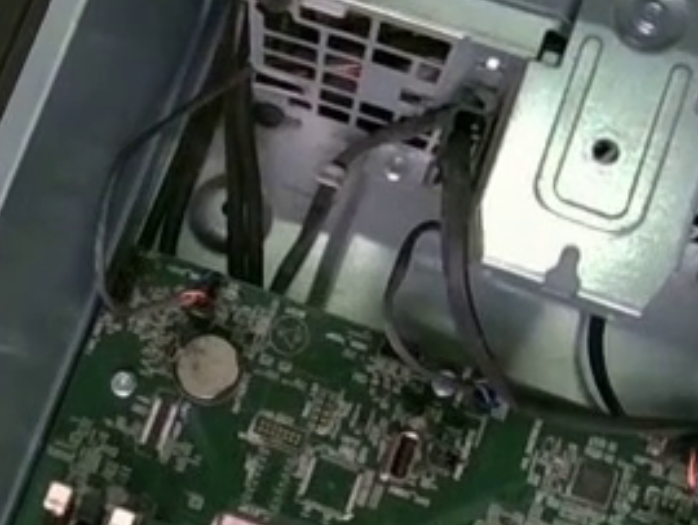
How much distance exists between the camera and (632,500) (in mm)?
325

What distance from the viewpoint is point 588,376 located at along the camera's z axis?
336 mm

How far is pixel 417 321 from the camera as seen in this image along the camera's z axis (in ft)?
1.081

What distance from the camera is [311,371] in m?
0.322
